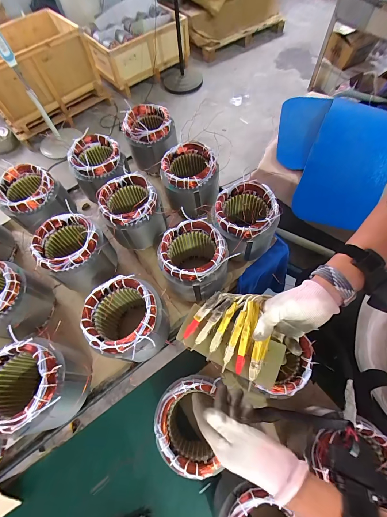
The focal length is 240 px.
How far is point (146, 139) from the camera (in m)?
0.68
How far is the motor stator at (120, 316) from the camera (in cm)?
49.2
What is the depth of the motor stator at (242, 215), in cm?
57.7
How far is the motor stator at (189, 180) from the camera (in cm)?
66.7
